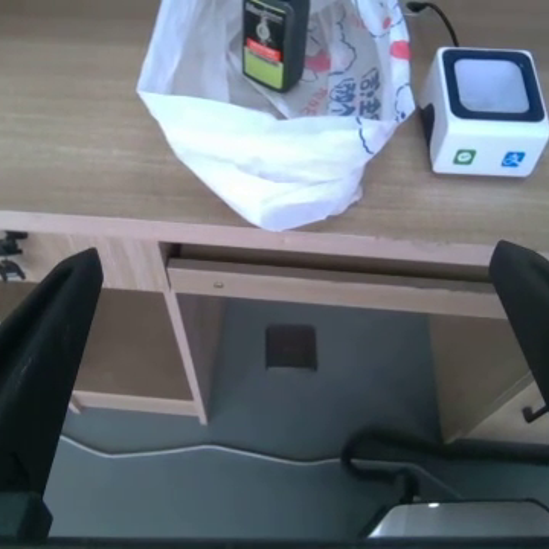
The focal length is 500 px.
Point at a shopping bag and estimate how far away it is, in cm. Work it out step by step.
Position in the image: (270, 145)
Edge pixels: (153, 115), (407, 115)
Span in the image = 407 - 153 = 254 px
Real span ≈ 20.9 cm
Distance from the camera = focal length × real span / span in the image = 500 × 20.9 / 254 = 41.1 cm
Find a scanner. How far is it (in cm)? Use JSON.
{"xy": [493, 107], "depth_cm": 43.8}
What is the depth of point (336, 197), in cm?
41.5
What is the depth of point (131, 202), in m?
0.443
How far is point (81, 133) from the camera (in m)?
0.490
